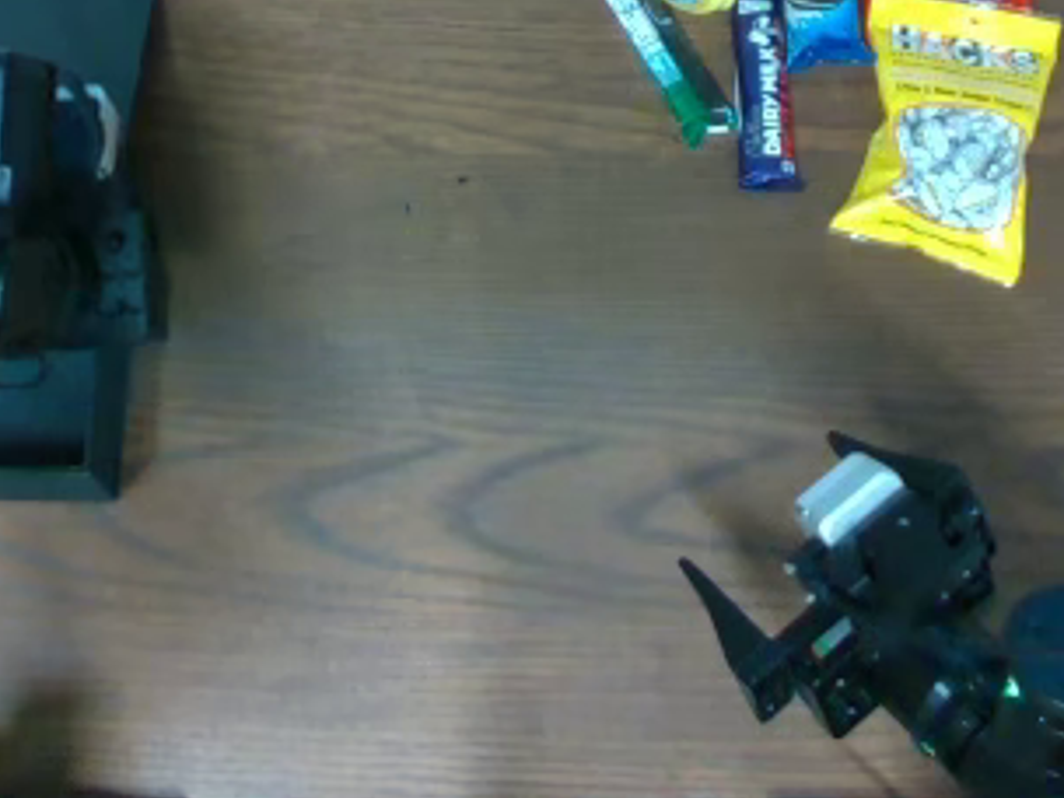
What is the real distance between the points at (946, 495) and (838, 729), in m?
0.117
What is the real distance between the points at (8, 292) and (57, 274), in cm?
10.1
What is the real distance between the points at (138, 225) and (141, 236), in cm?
0.5
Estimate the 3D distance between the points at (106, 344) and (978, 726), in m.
0.425
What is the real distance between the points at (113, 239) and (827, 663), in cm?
38.0
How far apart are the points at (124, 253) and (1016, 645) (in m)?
0.430
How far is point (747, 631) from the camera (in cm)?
71.4
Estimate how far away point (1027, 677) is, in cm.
58.9
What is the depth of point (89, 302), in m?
0.760
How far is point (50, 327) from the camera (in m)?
0.730
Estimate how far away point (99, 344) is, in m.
0.769
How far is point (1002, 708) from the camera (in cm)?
61.6
